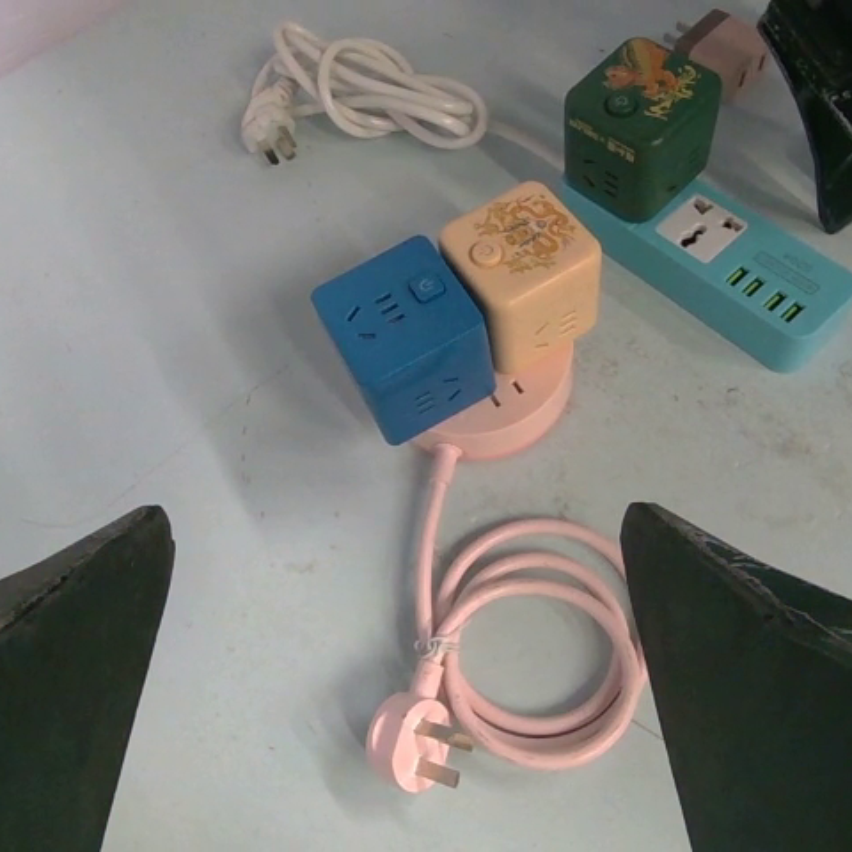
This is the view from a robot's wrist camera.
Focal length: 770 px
If the pink adapter near <499, 426> rolls and bumps the dark green cube plug near <639, 107>, does the dark green cube plug near <639, 107> get pushed left or right as the camera sees it?

right

After rotating the photo 90 degrees clockwise, is the pink adapter near <499, 426> higher or lower than the teal power strip near <719, 258>?

higher

